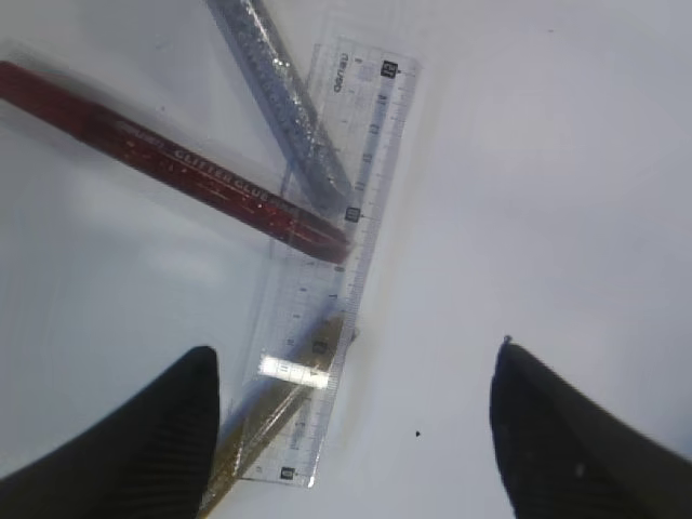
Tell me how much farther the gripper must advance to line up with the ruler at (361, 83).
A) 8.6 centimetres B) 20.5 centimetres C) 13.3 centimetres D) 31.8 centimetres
A

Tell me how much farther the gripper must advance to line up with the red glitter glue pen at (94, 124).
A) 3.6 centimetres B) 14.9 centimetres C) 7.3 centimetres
C

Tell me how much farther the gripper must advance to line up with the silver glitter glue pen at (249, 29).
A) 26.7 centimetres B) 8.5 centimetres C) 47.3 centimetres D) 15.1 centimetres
B

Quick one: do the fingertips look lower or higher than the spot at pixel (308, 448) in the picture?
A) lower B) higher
B

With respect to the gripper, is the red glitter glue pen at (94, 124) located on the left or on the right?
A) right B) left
B

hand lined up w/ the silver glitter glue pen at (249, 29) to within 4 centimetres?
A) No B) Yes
A

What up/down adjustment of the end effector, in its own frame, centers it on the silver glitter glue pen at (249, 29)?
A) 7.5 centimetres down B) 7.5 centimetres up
B

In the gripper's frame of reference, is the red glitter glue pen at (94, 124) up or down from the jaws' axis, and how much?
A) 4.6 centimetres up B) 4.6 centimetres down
A

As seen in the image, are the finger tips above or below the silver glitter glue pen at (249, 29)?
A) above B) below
B

